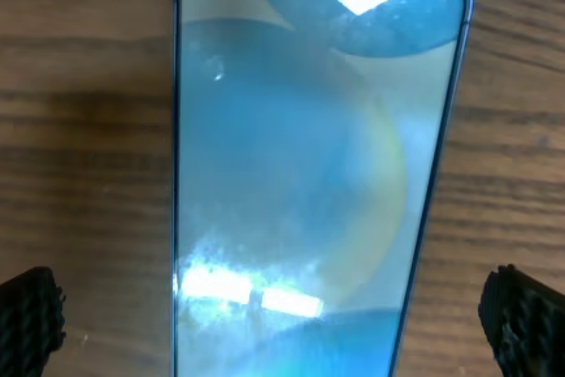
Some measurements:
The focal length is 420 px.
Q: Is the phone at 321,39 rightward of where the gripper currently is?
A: yes
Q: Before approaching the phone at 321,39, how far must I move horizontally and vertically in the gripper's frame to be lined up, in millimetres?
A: right 16 mm / up 48 mm
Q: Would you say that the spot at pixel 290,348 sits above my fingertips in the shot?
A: no
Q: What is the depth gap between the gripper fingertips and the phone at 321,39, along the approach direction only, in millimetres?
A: 38 mm
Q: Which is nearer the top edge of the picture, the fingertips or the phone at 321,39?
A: the phone at 321,39
